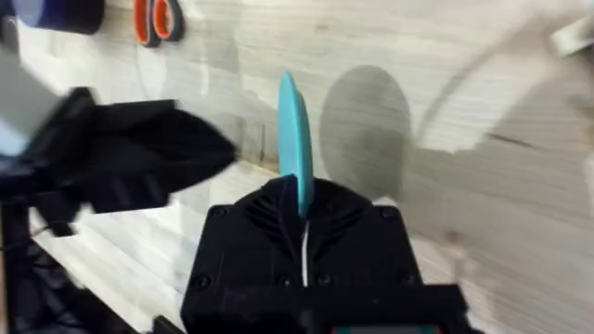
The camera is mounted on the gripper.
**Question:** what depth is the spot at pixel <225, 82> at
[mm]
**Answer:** 371 mm or so.

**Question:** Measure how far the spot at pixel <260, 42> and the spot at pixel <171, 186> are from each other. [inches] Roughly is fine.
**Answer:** 7 in or so.

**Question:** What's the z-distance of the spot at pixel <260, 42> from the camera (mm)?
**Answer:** The depth is 336 mm.

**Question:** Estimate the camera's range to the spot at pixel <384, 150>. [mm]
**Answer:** Its depth is about 289 mm.

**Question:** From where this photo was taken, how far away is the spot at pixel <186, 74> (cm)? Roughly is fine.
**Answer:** Around 40 cm.

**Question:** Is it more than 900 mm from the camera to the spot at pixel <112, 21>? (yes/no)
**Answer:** No

